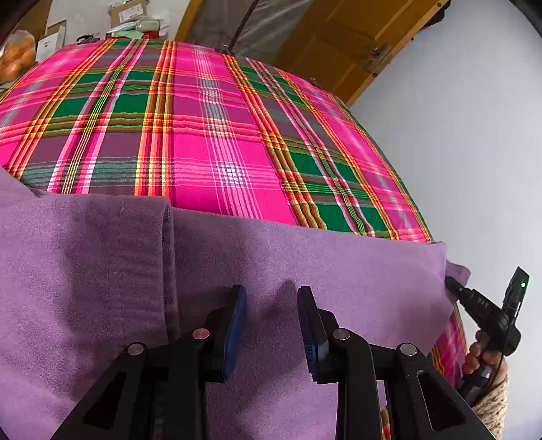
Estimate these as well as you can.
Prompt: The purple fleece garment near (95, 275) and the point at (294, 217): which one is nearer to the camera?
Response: the purple fleece garment near (95, 275)

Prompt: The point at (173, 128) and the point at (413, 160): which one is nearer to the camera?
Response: the point at (173, 128)

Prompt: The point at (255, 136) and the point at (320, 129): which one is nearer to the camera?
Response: the point at (255, 136)

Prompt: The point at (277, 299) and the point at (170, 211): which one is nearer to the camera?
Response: the point at (170, 211)

